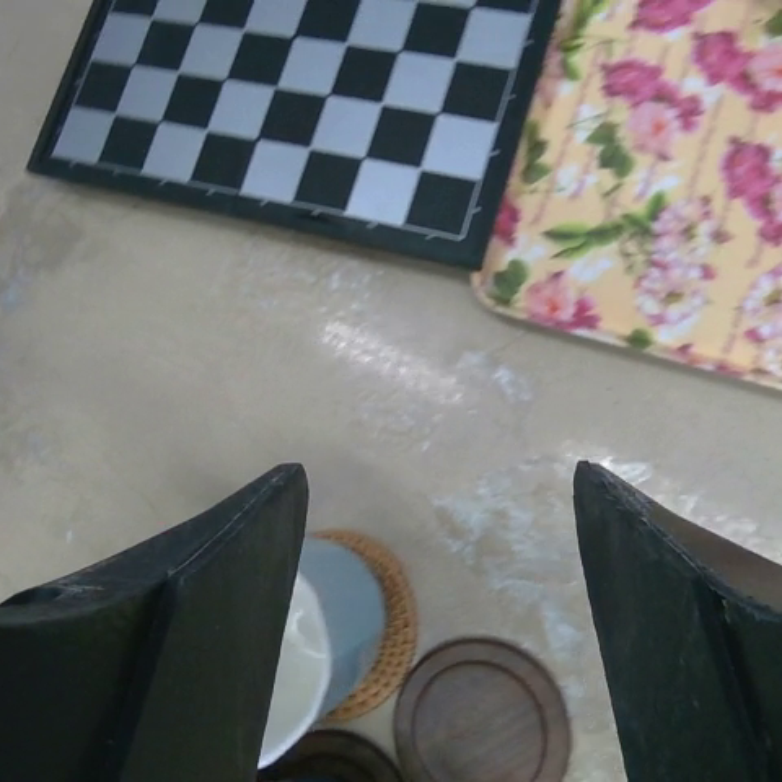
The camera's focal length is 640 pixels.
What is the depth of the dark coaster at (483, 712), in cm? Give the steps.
Real size ~ 8.7 cm
Edge pixels: (396, 710), (566, 710)
Size in pixels = 566 - 396 = 170 px
Depth = focal length * real size / size in pixels = 640 * 8.7 / 170 = 32.8 cm
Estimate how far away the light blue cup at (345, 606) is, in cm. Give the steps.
Real size ~ 6.3 cm
Edge pixels: (336, 544), (357, 684)
Size in pixels = sqrt((357 - 336)**2 + (684 - 544)**2) = 142 px
Depth = focal length * real size / size in pixels = 640 * 6.3 / 142 = 28.4 cm
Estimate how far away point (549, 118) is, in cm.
37.5
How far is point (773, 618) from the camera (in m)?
0.06
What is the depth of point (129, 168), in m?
0.41
